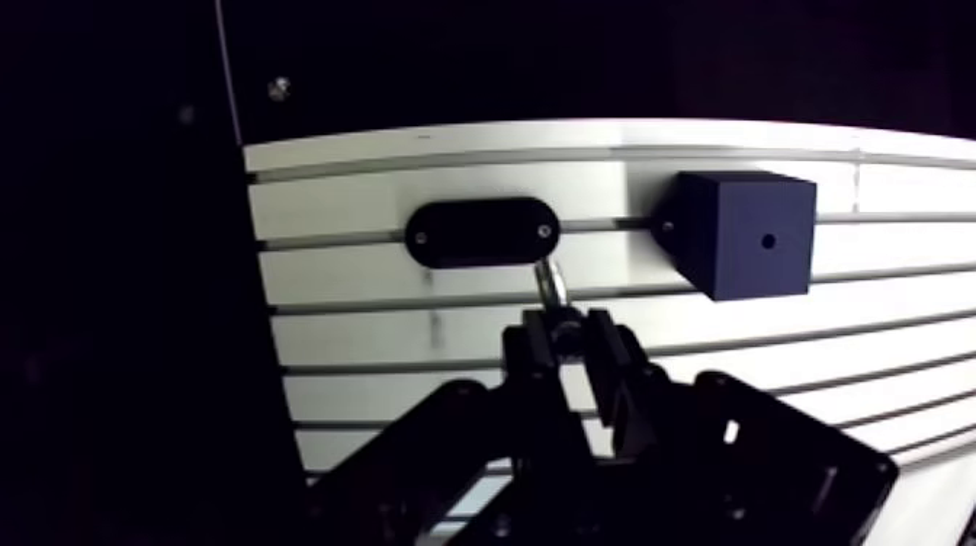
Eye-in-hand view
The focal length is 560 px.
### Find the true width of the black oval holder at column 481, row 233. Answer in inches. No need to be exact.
2 inches

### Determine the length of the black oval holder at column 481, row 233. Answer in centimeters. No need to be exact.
11 centimeters

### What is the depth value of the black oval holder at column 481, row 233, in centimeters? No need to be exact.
37 centimeters

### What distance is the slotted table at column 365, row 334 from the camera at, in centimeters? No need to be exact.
40 centimeters

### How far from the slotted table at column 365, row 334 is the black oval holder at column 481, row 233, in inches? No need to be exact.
5 inches

